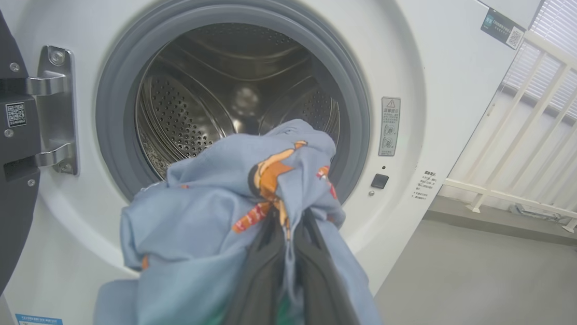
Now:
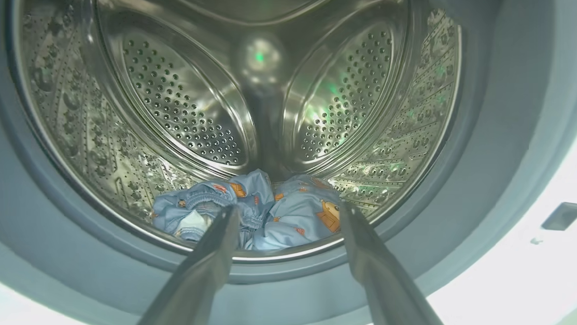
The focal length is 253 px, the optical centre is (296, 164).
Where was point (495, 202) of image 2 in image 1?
[343, 169]
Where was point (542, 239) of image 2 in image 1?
[373, 192]
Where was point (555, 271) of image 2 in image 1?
[385, 213]
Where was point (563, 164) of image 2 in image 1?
[367, 153]
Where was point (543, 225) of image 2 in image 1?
[371, 185]
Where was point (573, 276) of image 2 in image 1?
[394, 215]
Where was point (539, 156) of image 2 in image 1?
[353, 148]
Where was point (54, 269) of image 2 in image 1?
[140, 190]
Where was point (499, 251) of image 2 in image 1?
[354, 198]
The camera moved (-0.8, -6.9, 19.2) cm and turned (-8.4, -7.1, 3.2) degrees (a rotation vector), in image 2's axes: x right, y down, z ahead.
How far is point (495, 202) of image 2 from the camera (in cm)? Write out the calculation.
Same point in image 1: (343, 169)
Lens distortion: small
Without the rotation = (343, 169) rotated by (8.4, 7.1, -3.2) degrees = (376, 128)
Disparity in x = 376 - 495 = -119 px
Pixels from centre = 376 - 296 = 80 px
Depth = (focal length × move right - pixels from centre × move ahead) / disparity = (253 × (-0.8) - 80 × 19.2) / (-119) = (-202.4 - 1536) / (-119) = -1738.4 / (-119) = 14.6 cm
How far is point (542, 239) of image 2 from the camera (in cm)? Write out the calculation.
Same point in image 1: (373, 192)
Lens distortion: too large to triangulate
Estimated depth ≈ 16.6 cm
